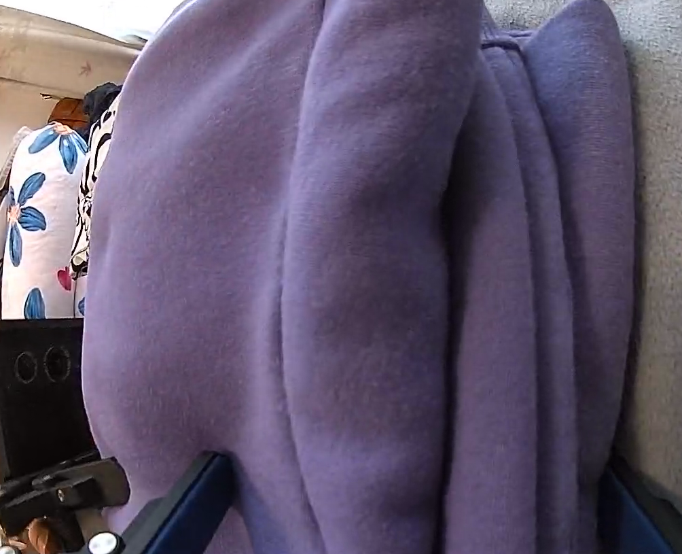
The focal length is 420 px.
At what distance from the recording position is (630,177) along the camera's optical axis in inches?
3.04

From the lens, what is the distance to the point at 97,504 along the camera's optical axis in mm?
126

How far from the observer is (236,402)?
94 millimetres

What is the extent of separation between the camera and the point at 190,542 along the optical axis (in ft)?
0.25

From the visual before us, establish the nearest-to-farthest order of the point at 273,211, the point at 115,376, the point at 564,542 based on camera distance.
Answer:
the point at 564,542, the point at 273,211, the point at 115,376

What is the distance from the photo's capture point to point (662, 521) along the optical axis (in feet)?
0.16

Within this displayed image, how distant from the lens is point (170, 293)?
0.11 metres

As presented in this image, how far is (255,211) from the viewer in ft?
0.30

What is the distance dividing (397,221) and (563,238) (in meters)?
0.04

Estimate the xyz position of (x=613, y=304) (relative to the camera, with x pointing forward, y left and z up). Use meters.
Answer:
(0.074, -0.057, -0.004)

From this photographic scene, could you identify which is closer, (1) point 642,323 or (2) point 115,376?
(1) point 642,323

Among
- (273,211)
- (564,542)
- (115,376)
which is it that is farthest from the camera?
(115,376)

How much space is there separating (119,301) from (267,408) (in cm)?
7.1

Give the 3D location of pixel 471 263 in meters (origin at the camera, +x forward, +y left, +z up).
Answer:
(0.068, -0.022, 0.003)

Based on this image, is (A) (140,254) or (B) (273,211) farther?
(A) (140,254)

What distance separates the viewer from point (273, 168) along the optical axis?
91 mm

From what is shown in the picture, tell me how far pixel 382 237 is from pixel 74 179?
1131 mm

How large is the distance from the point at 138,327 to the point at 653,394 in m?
0.13

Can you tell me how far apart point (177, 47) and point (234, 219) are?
0.265ft

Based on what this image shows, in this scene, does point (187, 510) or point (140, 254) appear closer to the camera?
point (187, 510)

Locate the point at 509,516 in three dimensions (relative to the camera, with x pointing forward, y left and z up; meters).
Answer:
(0.056, -0.027, -0.039)

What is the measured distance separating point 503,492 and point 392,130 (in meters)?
0.06

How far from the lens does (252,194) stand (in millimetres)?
94
